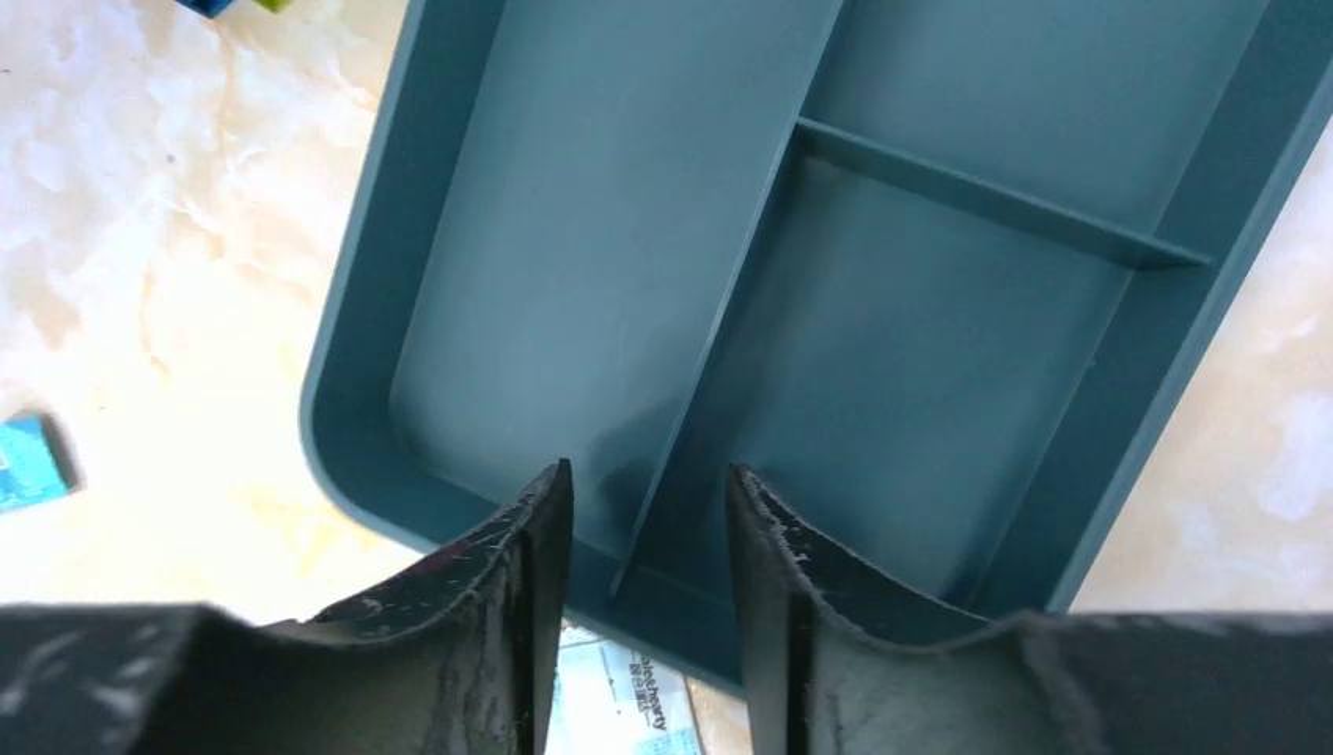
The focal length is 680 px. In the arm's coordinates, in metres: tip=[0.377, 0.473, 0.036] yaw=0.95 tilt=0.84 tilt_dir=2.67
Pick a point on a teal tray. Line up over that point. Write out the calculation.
Teal tray: at (830, 243)
Where the gripper would land: (654, 470)
Offset right in the picture ≈ 0.039 m
Offset up in the picture ≈ 0.051 m
Picture right, in the arm's axes = (cos(yaw), sin(yaw)) = (cos(0.95), sin(0.95)) = (0.582, 0.813)
Picture up, in the arm's axes = (-sin(yaw), cos(yaw)) = (-0.813, 0.582)
Move = offset right * picture right + offset up * picture up = 0.039 * (0.582, 0.813) + 0.051 * (-0.813, 0.582) = (-0.019, 0.061) m
New position = tip + move = (0.377, 0.473) + (-0.019, 0.061) = (0.358, 0.534) m
Distance to move = sqrt((-0.019)^2 + 0.061^2) = 0.064 m
Already lined up (within 0.02 m)? 0.064 >= 0.02, so no
